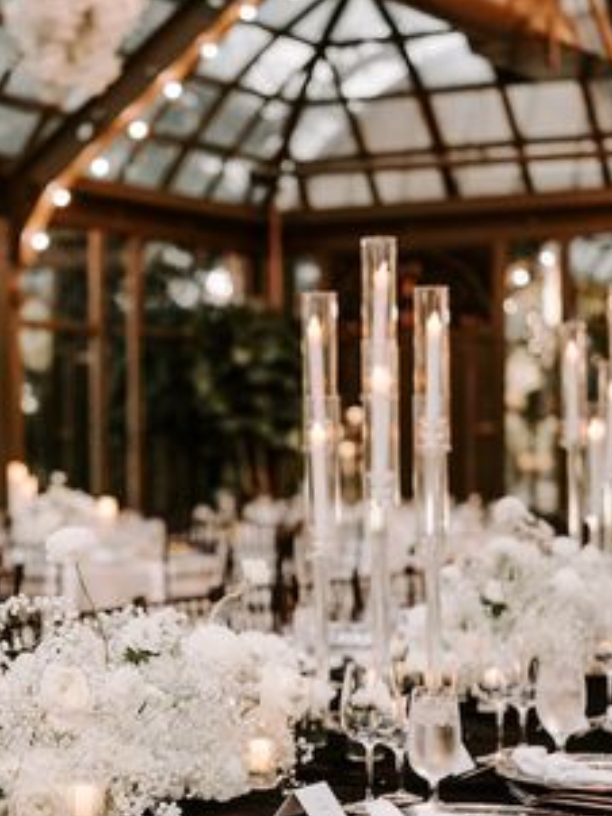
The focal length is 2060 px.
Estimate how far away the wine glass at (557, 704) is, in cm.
419.5
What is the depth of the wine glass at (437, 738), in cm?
354.1
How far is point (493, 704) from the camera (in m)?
4.707
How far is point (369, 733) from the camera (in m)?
3.926
